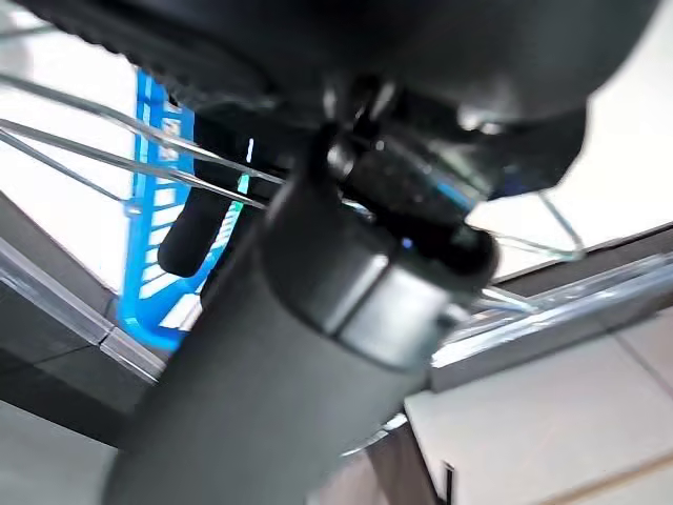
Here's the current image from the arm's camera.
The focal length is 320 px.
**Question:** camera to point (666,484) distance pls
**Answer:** approx. 69.5 centimeters

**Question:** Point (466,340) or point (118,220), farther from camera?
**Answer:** point (466,340)

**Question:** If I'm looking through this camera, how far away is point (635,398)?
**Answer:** approx. 82.0 centimeters

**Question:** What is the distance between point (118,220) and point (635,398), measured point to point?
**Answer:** approx. 124.8 centimeters

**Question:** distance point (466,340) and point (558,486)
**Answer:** approx. 40.3 centimeters

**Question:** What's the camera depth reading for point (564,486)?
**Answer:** approx. 74.0 centimeters

